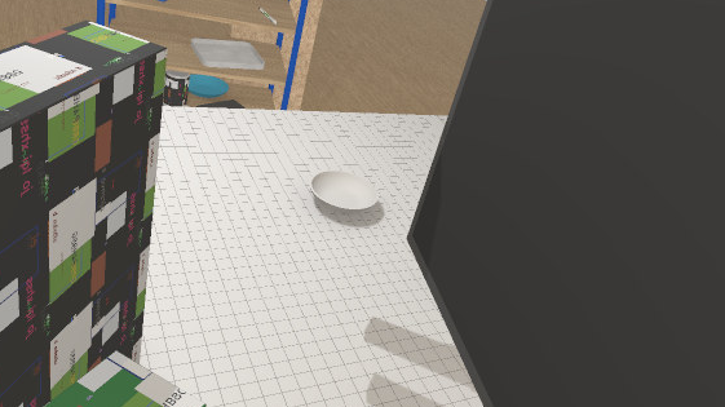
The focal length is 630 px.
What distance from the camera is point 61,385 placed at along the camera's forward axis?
1.393ft

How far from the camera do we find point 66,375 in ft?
1.399

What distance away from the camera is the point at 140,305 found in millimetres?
505

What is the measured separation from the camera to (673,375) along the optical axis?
0.265 metres

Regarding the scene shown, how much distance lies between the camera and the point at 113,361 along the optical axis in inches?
13.77

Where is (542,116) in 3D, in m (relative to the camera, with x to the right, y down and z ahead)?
(0.108, -0.052, 0.368)

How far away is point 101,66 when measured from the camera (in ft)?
1.165

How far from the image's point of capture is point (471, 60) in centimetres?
45.9

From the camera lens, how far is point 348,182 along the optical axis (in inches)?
33.70

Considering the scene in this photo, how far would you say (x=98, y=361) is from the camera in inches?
18.41
